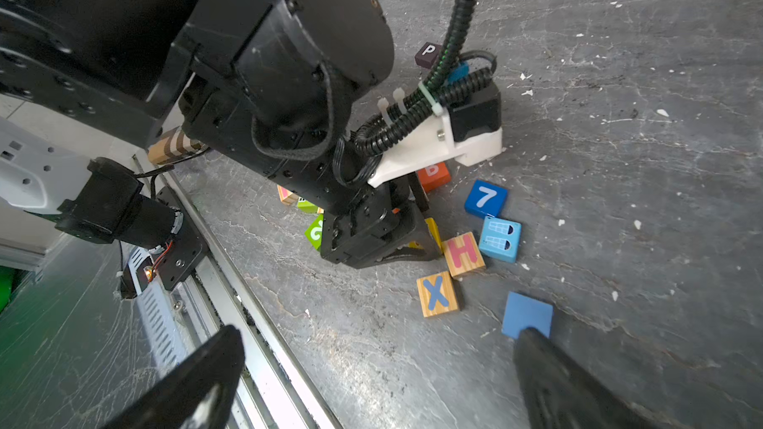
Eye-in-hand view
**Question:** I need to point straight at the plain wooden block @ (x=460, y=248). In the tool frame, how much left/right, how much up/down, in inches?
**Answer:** 3 in to the right; 3 in down

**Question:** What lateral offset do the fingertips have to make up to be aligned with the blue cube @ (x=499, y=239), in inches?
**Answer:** 4 in to the right

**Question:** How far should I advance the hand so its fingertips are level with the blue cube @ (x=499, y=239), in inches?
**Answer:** about 5 in

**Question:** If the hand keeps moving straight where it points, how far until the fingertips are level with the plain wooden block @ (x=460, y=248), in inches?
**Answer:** about 5 in

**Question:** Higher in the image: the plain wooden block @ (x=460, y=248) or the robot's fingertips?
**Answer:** the plain wooden block @ (x=460, y=248)

